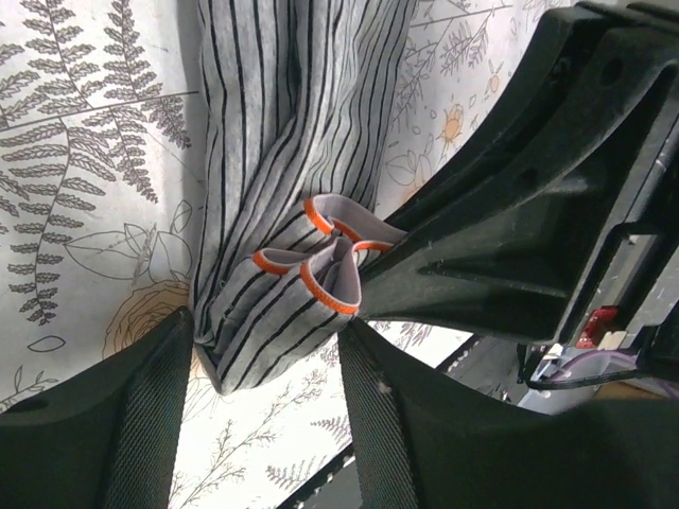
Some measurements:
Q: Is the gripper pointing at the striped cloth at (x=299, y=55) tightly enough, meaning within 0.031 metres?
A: no
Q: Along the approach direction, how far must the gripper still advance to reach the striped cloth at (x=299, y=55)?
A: approximately 58 millimetres
